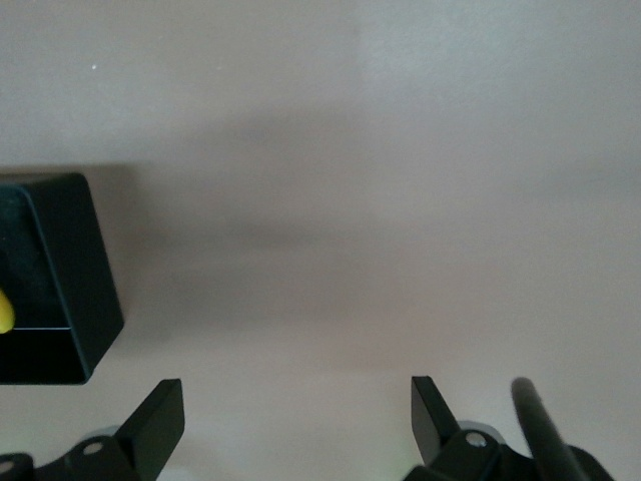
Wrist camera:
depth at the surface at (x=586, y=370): 20.6 inches
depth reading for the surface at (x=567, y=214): 17.5 inches
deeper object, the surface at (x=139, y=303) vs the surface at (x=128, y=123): The surface at (x=139, y=303)
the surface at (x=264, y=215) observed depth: 18.4 inches
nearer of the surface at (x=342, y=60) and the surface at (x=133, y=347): The surface at (x=342, y=60)
